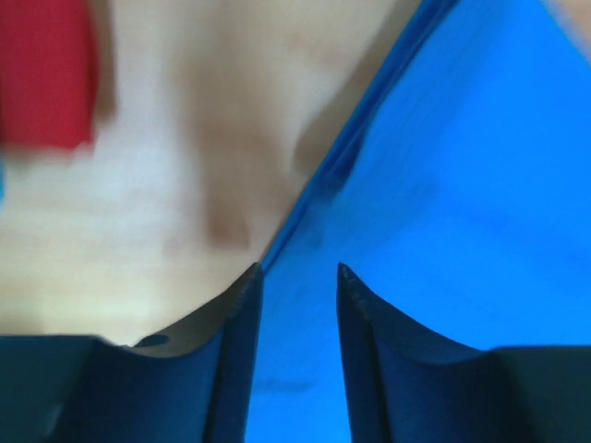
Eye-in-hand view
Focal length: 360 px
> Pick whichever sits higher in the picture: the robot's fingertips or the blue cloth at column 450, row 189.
the blue cloth at column 450, row 189
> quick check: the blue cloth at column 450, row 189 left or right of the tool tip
right
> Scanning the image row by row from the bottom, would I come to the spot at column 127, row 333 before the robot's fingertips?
yes
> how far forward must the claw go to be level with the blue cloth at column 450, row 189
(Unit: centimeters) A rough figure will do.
roughly 4 cm
